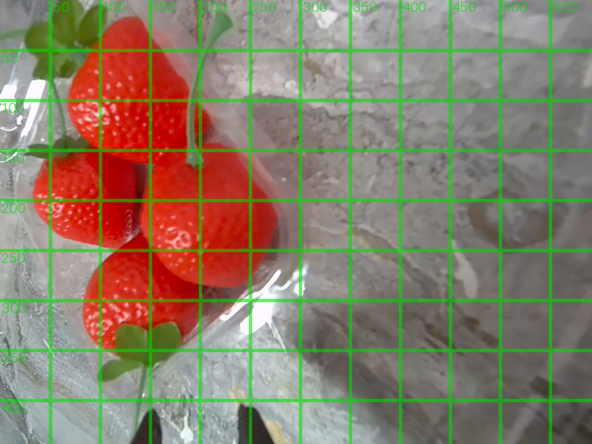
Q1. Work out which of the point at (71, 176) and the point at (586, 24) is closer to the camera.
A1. Of the point at (586, 24) and the point at (71, 176), the one nearer the lens is the point at (586, 24).

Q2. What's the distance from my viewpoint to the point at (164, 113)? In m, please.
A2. The distance between the camera and the point at (164, 113) comes out to 0.099 m.

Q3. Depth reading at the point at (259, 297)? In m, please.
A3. The estimated depth of the point at (259, 297) from the camera is 0.121 m.

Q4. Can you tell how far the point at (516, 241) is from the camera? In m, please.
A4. The point at (516, 241) appears at a camera distance of 0.092 m.

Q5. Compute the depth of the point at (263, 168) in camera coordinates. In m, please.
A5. The distance from the camera to the point at (263, 168) is 0.115 m.

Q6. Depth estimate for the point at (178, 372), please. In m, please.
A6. The point at (178, 372) appears at a camera distance of 0.141 m.

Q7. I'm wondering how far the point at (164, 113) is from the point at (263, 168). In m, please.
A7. The Euclidean distance from the point at (263, 168) to the point at (164, 113) measures 0.034 m.

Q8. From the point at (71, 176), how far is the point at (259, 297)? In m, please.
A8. Straight-line distance, the point at (71, 176) to the point at (259, 297): 0.073 m.

